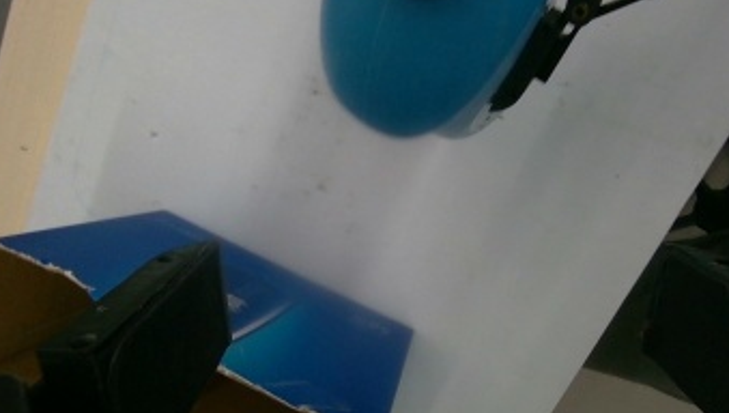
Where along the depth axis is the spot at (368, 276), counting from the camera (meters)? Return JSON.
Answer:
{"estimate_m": 0.395}
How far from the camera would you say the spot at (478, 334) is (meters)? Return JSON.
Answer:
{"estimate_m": 0.384}
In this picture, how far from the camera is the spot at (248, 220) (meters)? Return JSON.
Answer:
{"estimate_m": 0.410}
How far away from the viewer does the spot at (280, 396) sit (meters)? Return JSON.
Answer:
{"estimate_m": 0.241}
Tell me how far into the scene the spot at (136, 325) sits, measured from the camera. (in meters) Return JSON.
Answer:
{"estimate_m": 0.069}
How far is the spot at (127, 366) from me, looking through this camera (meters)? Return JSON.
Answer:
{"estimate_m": 0.066}
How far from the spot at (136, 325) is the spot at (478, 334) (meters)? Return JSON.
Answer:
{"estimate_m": 0.352}
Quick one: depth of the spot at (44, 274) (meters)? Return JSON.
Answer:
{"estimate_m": 0.328}
